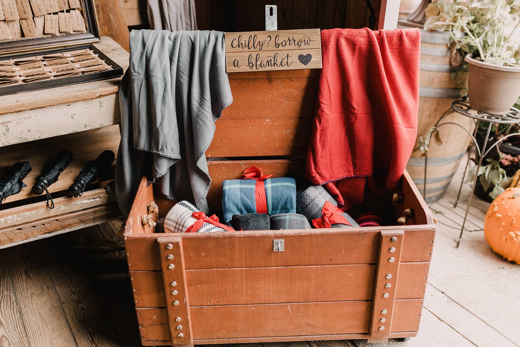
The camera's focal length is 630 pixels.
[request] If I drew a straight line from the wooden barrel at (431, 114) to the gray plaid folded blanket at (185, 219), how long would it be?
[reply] Approximately 1.24 metres.
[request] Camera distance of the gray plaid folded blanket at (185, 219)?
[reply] Approximately 2.42 metres.
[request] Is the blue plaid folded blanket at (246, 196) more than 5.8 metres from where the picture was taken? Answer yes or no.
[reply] No.
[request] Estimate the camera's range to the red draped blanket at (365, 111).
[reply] Approximately 2.44 metres.
